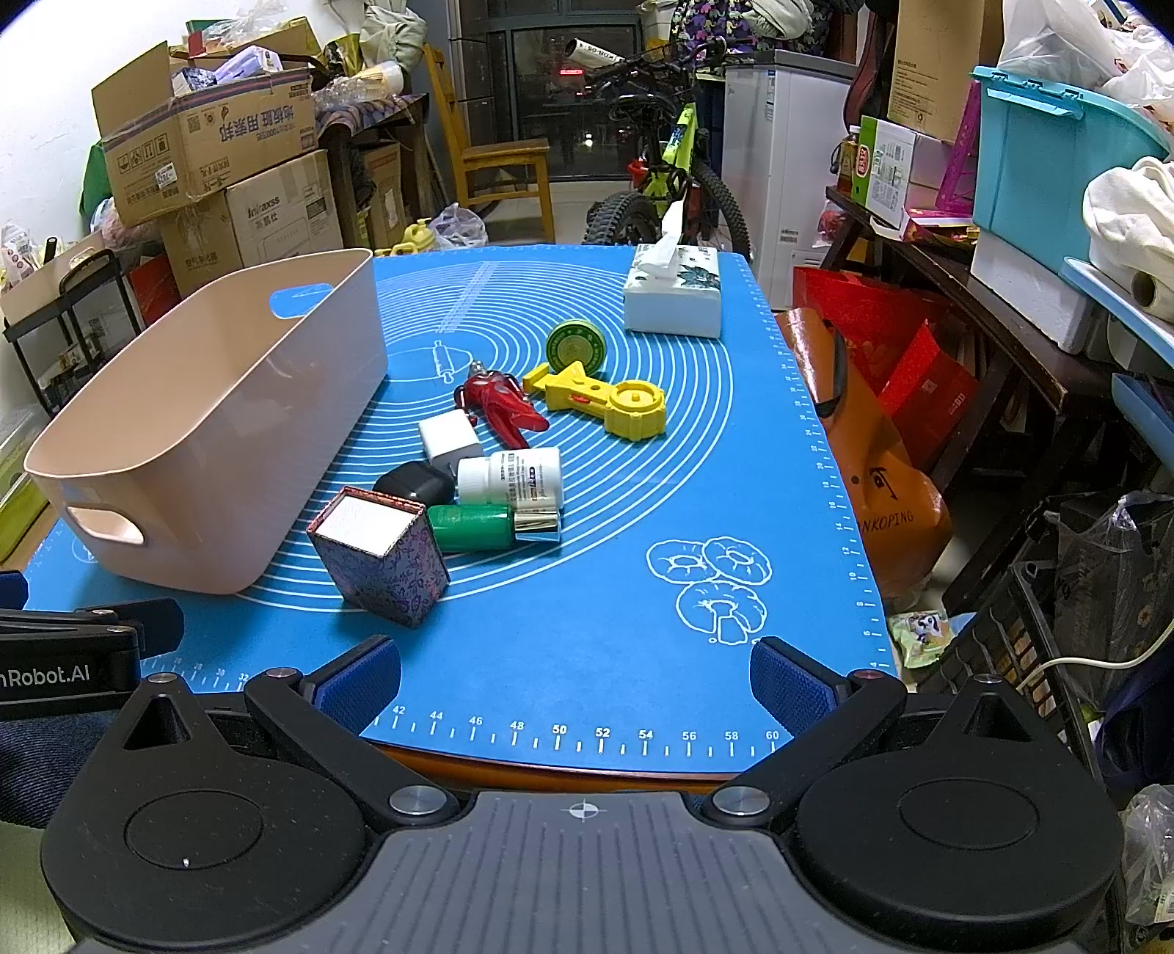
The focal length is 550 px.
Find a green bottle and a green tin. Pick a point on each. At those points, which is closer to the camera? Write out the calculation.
Green bottle: at (483, 526), depth ≈ 29.7 cm
Green tin: at (577, 344), depth ≈ 41.5 cm
Depths: 29.7 < 41.5
Answer: green bottle
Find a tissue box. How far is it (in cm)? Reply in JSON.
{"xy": [671, 294], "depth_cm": 45.7}
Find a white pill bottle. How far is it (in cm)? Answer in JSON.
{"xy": [514, 475], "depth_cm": 30.5}
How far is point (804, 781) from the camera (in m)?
0.062
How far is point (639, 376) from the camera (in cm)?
43.7
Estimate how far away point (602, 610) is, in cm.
27.9
